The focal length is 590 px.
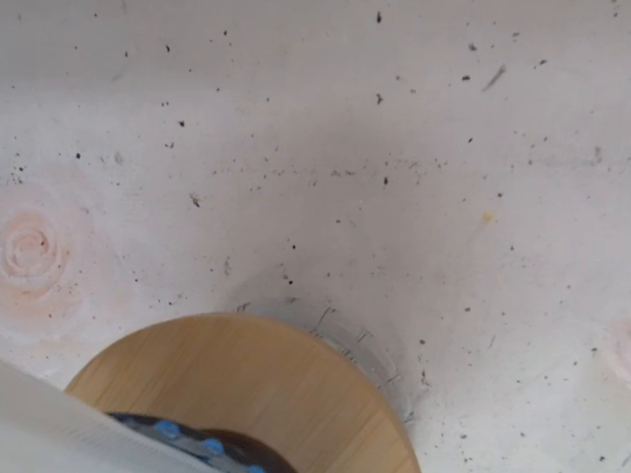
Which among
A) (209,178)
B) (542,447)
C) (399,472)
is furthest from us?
(209,178)

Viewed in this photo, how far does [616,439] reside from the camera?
0.236 m

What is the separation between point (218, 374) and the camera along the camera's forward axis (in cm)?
15.7

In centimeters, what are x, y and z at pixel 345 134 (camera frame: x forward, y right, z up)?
(26.2, 1.3, 3.7)

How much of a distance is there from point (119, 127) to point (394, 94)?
0.403 ft

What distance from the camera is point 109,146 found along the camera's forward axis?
28.1 centimetres

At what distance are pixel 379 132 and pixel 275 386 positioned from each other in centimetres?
13.5

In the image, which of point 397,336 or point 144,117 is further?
point 144,117

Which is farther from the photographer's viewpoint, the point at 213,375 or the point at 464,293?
the point at 464,293

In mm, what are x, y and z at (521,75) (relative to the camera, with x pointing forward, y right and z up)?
(249, 82, 57)

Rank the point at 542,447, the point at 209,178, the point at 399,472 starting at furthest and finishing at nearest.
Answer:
1. the point at 209,178
2. the point at 542,447
3. the point at 399,472

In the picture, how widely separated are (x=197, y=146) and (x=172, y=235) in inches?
1.51

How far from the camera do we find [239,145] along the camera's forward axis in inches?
10.64

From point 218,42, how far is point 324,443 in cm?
18.0

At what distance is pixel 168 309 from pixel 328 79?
0.390ft

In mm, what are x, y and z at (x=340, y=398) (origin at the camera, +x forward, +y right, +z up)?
(152, 7, -41)

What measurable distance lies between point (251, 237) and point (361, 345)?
0.219ft

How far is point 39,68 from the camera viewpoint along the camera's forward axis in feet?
0.946

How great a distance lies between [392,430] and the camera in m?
0.149

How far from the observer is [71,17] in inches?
11.24

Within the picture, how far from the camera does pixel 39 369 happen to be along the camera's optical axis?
0.942 feet

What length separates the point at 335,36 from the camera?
0.263m

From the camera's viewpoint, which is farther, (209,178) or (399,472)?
(209,178)
